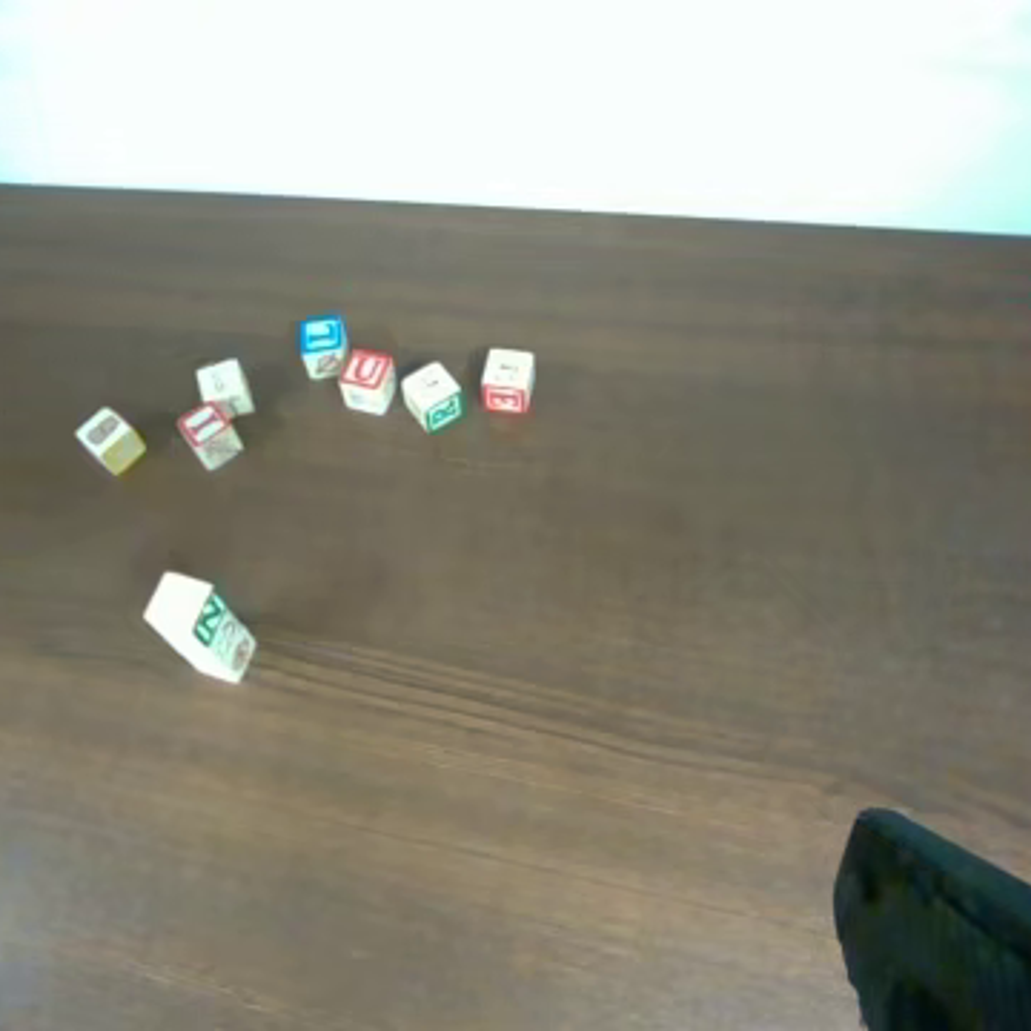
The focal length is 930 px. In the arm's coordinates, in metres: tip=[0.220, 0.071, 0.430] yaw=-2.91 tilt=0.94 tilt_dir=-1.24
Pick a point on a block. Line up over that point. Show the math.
Block: pixel (190, 617)
Where the gripper would land: (508, 994)
Gap right in the image ≈ -0.161 m
Gap up in the image ≈ 0.182 m
Image right, in the arm's axes = (cos(yaw), sin(yaw)) = (cos(-2.91), sin(-2.91)) = (-0.973, -0.230)
Image up, in the arm's axes = (-sin(yaw), cos(yaw)) = (0.230, -0.973)
Move = gap right · image right + gap up · image up = -0.161 · (-0.973, -0.230) + 0.182 · (0.230, -0.973) = (0.199, -0.140) m
Target = tip + move = (0.220, 0.071) + (0.199, -0.140) = (0.419, -0.069) m
Distance to move = √(0.199² + (-0.140)²) = 0.243 m
Lined up before moving (within 0.02 m)? 0.243 ≥ 0.02, so no
